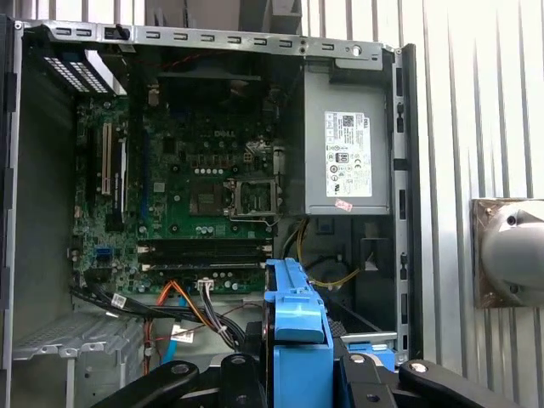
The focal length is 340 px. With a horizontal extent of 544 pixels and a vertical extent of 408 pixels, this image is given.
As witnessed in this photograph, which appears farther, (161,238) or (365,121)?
(161,238)

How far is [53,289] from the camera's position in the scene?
14.10 inches

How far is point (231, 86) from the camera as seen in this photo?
316 mm

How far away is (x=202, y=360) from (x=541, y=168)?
1.868ft

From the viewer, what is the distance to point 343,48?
0.296 meters

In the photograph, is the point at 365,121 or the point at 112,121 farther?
the point at 112,121

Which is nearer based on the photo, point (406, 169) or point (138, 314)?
point (406, 169)

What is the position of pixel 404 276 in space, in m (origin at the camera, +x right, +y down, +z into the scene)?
(0.118, 0.061, 0.296)

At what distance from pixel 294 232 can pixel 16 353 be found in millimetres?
296

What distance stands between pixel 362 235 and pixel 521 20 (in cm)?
44.1

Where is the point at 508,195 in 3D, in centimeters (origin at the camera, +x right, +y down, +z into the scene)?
(36.0, -1.9, 50.4)

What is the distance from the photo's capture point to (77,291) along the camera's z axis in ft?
1.185

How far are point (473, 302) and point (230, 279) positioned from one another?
0.355 meters

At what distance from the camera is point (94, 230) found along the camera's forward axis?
40.5 centimetres

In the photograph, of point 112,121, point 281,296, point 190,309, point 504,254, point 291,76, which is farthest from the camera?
point 504,254

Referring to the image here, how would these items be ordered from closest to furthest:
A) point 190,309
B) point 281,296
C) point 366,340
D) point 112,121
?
1. point 281,296
2. point 366,340
3. point 190,309
4. point 112,121

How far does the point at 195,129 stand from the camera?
0.427 metres

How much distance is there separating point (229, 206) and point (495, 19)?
505 mm

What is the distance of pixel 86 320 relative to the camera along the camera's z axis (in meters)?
0.360

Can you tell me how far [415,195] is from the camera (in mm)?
296

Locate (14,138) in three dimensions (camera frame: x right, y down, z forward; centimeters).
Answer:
(-19.8, -5.3, 25.8)

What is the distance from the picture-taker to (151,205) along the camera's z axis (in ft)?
1.365

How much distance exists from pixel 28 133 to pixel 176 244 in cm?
18.8
